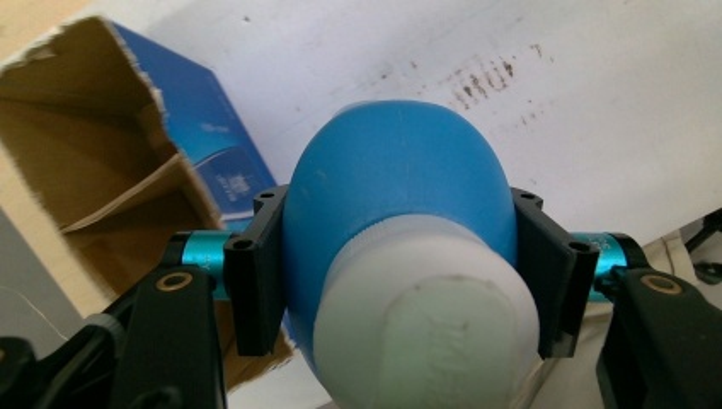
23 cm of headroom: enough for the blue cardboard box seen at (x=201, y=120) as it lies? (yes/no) yes
